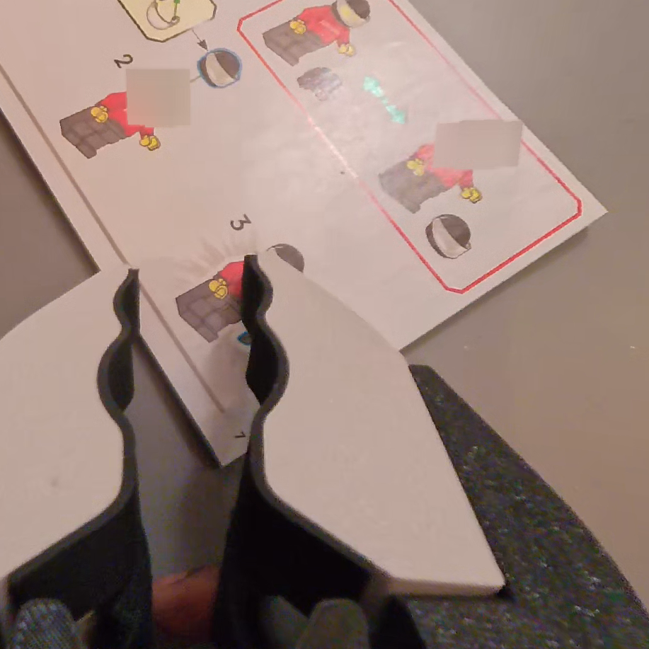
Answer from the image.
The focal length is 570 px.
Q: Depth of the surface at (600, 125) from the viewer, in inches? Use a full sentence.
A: The z-distance from the camera to the surface at (600, 125) is 7.6 inches.
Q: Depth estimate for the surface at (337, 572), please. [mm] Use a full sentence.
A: Relative to the camera, the surface at (337, 572) sits at a depth of 68 millimeters.
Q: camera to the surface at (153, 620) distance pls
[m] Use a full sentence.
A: The estimated depth of the surface at (153, 620) from the camera is 0.124 meters.
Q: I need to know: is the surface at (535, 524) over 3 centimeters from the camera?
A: yes
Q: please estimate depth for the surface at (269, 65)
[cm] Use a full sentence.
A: The surface at (269, 65) appears at a camera distance of 17.2 centimeters.
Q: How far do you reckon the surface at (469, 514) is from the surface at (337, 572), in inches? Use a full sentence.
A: As the crow flies, the surface at (469, 514) to the surface at (337, 572) is 0.7 inches.
